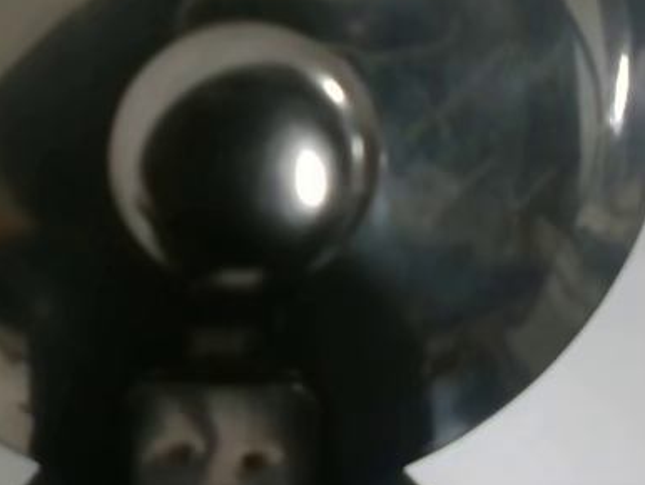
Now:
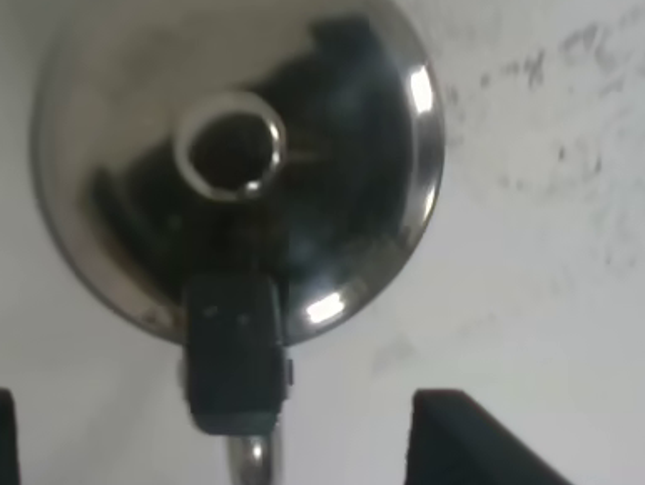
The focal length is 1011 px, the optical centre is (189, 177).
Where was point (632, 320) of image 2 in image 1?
[574, 380]
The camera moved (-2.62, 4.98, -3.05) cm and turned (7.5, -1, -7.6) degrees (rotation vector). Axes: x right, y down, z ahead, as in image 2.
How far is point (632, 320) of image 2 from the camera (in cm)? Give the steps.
Match in image 1: (574, 380)
Lens distortion: small
With the camera's turn undone = (574, 380) rotated by (-7.5, 1, 7.6) degrees = (569, 577)
Shift in y = 577 - 320 = 257 px
Pixels from centre = 577 - 177 = 400 px
Depth = (focal length * move down - pixels from centre * move ahead) / shift = (1011 * 4.98 - 400 * (-3.05)) / 257 = (5034.78 - (-1220)) / 257 = 6254.78 / 257 = 24.3 cm
